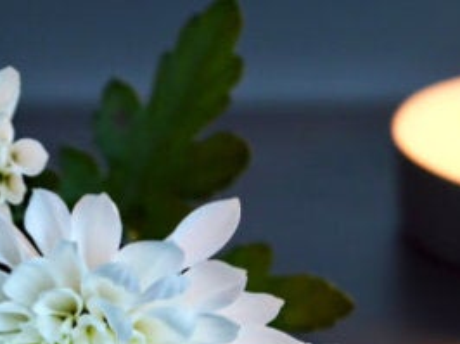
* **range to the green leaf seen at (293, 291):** 29.0 centimeters
